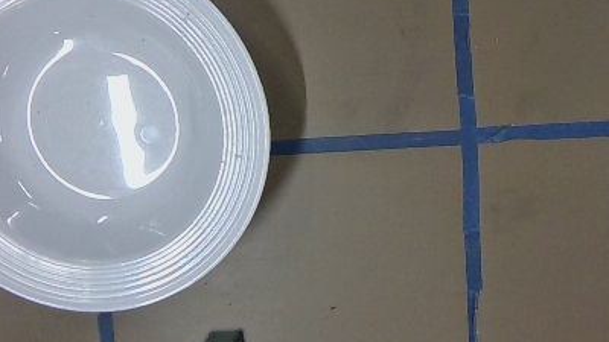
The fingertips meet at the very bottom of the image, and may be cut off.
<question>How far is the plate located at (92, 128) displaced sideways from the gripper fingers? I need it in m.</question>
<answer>Best guess: 0.208 m to the left.</answer>
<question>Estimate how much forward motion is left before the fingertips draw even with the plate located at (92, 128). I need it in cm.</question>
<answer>28.3 cm ahead.</answer>
